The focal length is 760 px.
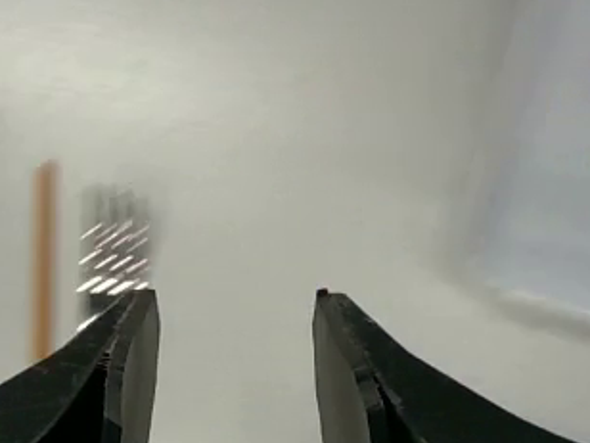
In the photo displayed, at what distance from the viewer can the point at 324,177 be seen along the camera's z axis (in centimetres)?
30.9

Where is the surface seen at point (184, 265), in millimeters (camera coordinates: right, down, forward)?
(-45, 18, 307)

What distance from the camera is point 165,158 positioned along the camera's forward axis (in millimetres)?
308

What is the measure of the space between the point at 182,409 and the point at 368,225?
10.6 centimetres

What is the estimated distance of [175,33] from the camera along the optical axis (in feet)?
1.015

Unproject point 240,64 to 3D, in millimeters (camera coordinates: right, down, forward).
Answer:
(-23, -65, 310)

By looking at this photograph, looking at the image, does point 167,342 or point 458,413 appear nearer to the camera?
point 458,413

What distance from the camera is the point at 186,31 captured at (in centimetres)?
31.0

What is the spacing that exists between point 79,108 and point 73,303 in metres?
0.081

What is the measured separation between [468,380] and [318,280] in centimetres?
7.1

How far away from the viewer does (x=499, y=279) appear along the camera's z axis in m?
0.308

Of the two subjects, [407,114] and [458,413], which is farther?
[407,114]

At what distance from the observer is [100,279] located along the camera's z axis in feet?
1.003

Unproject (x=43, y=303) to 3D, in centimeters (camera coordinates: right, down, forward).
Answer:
(-10.4, 3.4, 30.5)

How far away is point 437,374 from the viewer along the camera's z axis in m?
0.100

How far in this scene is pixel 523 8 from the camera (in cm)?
31.2

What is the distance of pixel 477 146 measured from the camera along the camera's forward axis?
31.0 cm

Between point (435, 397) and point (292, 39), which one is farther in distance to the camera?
point (292, 39)

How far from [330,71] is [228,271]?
9.1cm

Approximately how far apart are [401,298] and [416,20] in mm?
113

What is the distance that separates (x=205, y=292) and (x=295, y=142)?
0.233 ft
